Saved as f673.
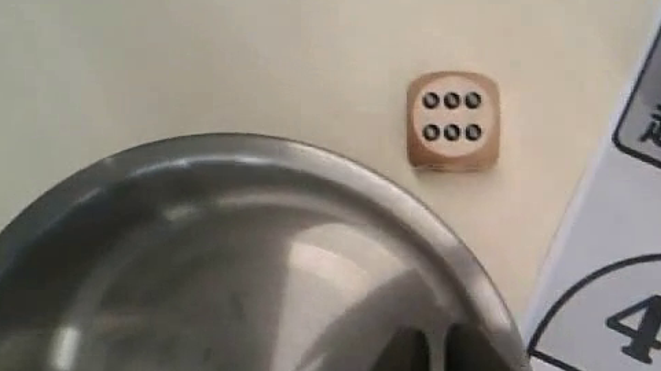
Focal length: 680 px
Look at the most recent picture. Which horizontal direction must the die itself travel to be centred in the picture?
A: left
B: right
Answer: A
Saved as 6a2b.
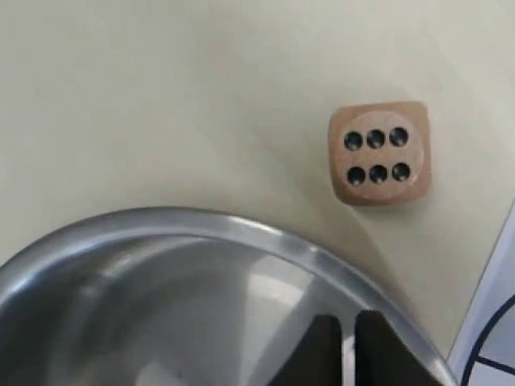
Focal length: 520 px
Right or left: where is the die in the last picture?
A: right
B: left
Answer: A
